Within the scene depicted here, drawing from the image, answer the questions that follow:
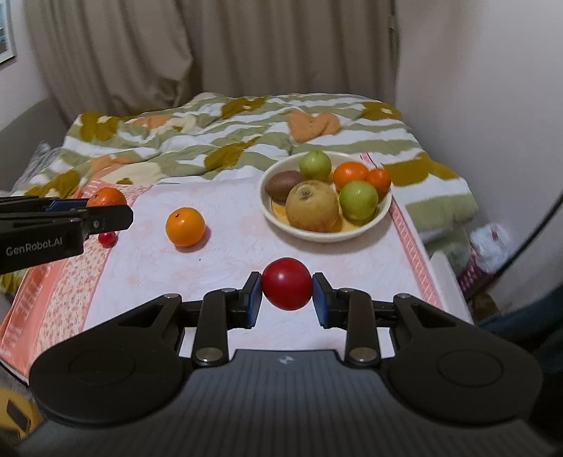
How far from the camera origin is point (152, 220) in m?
0.41

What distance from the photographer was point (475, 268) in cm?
64.4

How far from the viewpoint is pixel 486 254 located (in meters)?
0.61

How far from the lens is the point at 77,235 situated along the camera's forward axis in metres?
0.10

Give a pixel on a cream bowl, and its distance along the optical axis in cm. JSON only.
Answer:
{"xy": [382, 214], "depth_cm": 33.3}

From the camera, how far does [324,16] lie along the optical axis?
1085 millimetres

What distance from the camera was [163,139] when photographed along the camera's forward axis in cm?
98.3

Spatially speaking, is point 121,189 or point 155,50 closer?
point 121,189

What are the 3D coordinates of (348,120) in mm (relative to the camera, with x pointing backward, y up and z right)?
(-997, 387, 260)

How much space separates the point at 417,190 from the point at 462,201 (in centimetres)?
12.0

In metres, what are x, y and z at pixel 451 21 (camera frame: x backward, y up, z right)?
(-0.608, 0.716, 0.611)

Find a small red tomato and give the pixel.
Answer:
(107, 238)

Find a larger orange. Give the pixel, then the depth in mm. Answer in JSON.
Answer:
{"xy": [185, 227], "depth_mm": 340}

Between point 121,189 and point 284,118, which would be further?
point 284,118

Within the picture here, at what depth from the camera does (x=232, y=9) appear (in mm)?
1047

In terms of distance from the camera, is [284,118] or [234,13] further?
[234,13]

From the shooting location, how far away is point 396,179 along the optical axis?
60.8cm

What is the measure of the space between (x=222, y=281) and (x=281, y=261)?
0.661 ft

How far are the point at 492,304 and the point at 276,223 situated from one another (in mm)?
815

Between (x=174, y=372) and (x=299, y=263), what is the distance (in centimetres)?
10.1

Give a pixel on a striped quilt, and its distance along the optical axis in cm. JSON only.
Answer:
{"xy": [218, 141], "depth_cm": 96.7}
